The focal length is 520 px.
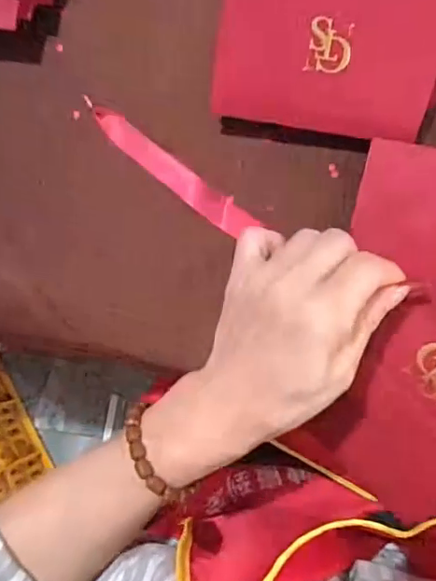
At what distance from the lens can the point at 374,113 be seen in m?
0.35

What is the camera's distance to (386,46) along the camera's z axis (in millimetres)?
329

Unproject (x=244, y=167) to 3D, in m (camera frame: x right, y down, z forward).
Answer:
(0.025, -0.115, 0.492)

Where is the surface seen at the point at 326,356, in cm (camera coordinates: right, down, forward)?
(4.9, 3.0, 23.1)

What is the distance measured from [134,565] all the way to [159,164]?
0.26m

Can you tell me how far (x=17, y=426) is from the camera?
90.0cm

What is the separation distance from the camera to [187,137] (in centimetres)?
47.6

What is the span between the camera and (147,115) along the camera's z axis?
1.496ft

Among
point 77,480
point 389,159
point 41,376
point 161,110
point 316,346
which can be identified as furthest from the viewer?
point 41,376

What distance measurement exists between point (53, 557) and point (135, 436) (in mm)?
76

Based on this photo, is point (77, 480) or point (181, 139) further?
point (181, 139)

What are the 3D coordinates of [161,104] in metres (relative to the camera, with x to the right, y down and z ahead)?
(-0.048, -0.160, 0.458)

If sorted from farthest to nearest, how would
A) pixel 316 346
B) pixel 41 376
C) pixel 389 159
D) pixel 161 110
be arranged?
pixel 41 376, pixel 161 110, pixel 389 159, pixel 316 346

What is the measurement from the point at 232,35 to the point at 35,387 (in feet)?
2.47

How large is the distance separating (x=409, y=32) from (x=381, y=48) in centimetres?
1.8

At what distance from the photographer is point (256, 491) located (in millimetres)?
376

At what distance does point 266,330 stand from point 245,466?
0.19m

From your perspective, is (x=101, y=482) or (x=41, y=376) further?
(x=41, y=376)

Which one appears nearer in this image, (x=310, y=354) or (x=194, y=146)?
(x=310, y=354)

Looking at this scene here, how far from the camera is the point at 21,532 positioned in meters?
0.27

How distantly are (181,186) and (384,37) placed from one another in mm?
162

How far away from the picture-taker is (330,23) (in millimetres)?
321

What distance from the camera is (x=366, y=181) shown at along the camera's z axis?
0.34 metres
